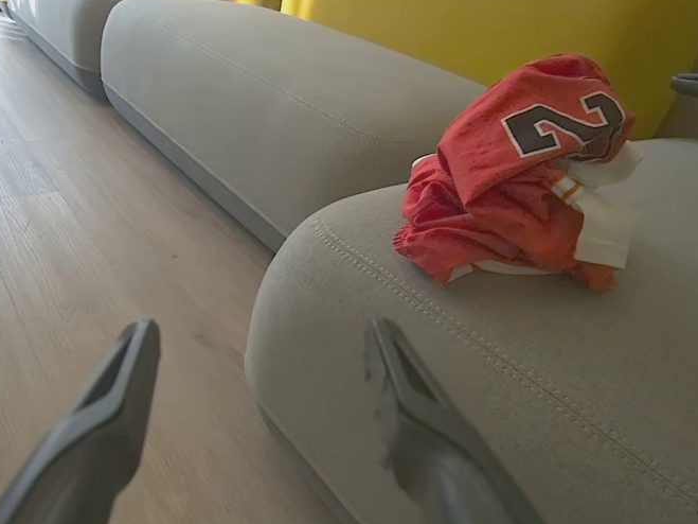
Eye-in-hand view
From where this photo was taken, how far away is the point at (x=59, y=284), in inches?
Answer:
33.4 inches
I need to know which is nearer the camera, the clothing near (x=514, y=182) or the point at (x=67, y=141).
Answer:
the clothing near (x=514, y=182)
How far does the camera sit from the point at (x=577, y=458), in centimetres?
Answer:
35.7 centimetres
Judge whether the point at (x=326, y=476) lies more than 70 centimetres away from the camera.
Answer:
no
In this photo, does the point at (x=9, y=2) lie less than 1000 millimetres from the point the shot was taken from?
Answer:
no
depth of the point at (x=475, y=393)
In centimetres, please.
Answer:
39.5 centimetres
